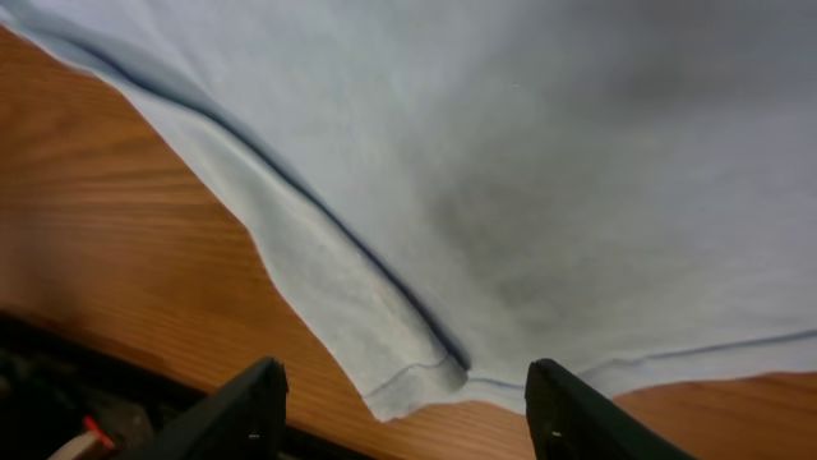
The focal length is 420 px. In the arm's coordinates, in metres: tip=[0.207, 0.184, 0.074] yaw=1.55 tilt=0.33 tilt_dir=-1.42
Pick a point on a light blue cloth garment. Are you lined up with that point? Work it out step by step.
Light blue cloth garment: pixel (512, 173)
Where the gripper would land: (477, 217)
Gap right in the picture ~ 0.012 m
Gap up in the picture ~ 0.020 m
Picture right, in the arm's axes = (cos(yaw), sin(yaw)) = (cos(1.55), sin(1.55)) = (0.021, 1.000)
Picture up, in the arm's axes = (-sin(yaw), cos(yaw)) = (-1.000, 0.021)
Move = gap right * picture right + gap up * picture up = 0.012 * (0.021, 1.000) + 0.020 * (-1.000, 0.021) = (-0.020, 0.012) m
New position = tip + move = (0.207, 0.184) + (-0.020, 0.012) = (0.187, 0.196) m
Length of the move = sqrt((-0.020)**2 + 0.012**2) = 0.023 m
Lined up (within 0.02 m)? 0.023 >= 0.02, so no
